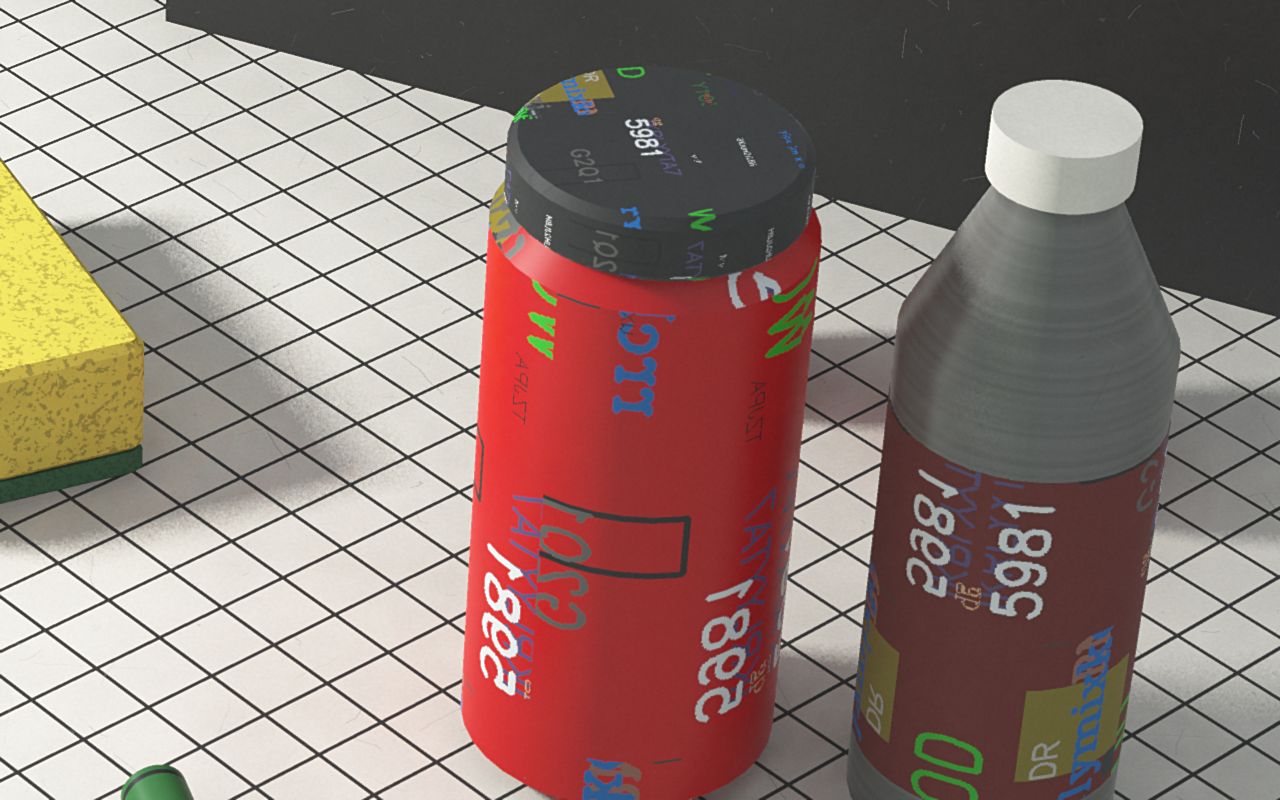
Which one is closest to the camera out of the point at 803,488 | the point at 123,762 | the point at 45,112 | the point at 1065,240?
the point at 1065,240

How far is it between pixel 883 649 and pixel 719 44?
267mm

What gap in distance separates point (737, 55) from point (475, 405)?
0.439 feet

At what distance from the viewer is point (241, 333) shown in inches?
48.22

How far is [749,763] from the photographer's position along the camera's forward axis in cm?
108.7

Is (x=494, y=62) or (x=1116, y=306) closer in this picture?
(x=1116, y=306)

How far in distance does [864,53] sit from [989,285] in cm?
26.8

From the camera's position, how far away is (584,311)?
3.304 feet

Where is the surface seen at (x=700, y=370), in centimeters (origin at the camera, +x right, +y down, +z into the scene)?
(1.2, -0.6, 101.3)

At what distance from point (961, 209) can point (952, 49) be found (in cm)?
4.5

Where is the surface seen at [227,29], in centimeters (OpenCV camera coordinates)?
(-10.9, -9.8, 134.0)

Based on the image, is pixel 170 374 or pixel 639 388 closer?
pixel 639 388

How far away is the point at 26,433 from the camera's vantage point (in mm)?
1151

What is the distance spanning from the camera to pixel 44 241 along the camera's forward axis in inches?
46.70

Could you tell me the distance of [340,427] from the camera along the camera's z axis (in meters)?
1.195

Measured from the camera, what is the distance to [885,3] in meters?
1.259

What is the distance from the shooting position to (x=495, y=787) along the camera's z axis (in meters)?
1.086

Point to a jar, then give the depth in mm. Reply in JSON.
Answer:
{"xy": [638, 434], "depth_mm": 1020}
